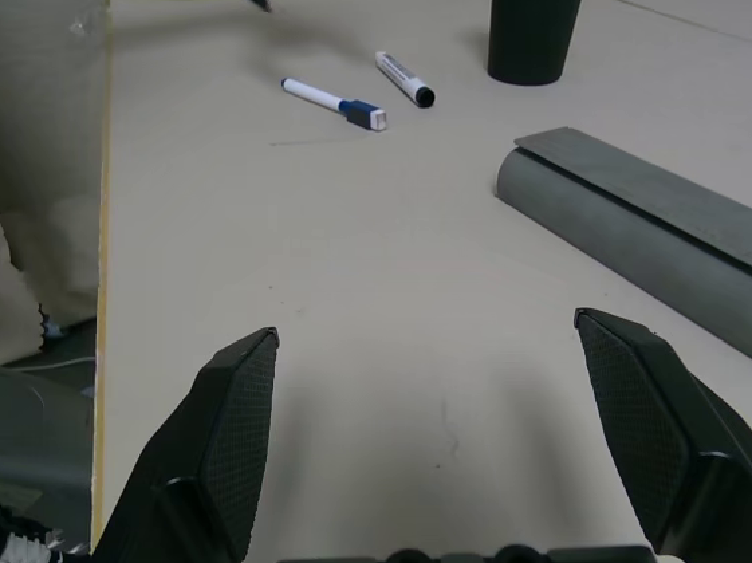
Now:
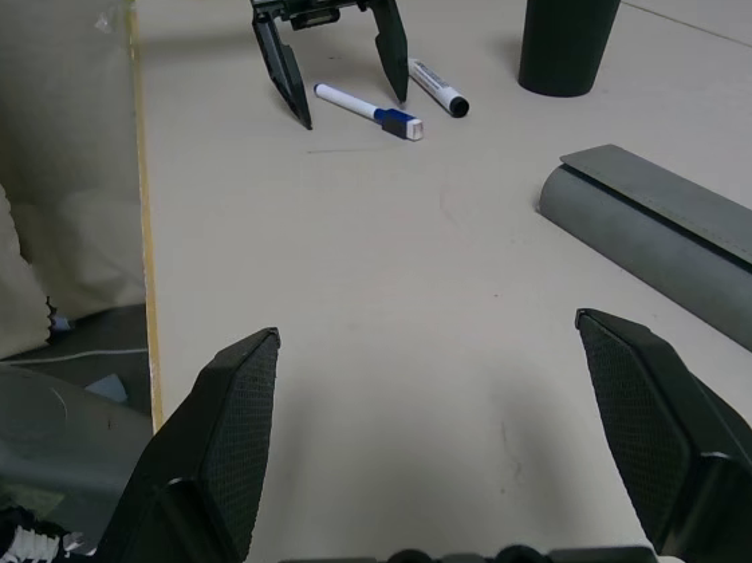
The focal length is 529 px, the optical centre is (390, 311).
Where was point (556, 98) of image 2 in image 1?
[525, 87]
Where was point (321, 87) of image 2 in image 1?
[288, 82]
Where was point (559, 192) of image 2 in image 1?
[514, 174]
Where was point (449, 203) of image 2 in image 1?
[409, 190]
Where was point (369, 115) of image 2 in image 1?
[334, 107]
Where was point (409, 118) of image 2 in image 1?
[373, 108]
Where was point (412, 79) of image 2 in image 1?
[380, 71]
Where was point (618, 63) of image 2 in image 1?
[589, 52]
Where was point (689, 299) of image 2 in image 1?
[640, 275]
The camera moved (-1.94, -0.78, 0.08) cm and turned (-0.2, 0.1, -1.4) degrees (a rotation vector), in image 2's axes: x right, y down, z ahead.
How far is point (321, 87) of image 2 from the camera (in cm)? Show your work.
In image 1: (288, 82)
Lens distortion: small
Corrected for the turn = (288, 82) rotated by (0.2, -0.1, 1.4) degrees = (293, 77)
Parallax in x = 293 - 321 = -28 px
Pixels from centre = 293 - 390 = -97 px
Depth = (focal length * move right - pixels from centre * move ahead) / parallax = (529 * (-1.94) - (-97) * 0.08) / (-28) = (-1026.26 - (-7.76)) / (-28) = -1018.5 / (-28) = 36.4 cm
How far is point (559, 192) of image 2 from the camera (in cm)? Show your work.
In image 1: (514, 174)
Lens distortion: small
Corrected for the turn = (514, 174) rotated by (0.2, -0.1, 1.4) degrees = (516, 175)
Parallax in x = 516 - 559 = -43 px
Pixels from centre = 516 - 390 = 126 px
Depth = (focal length * move right - pixels from centre * move ahead) / parallax = (529 * (-1.94) - 126 * 0.08) / (-43) = (-1026.26 - 10.08) / (-43) = -1036.34 / (-43) = 24.1 cm
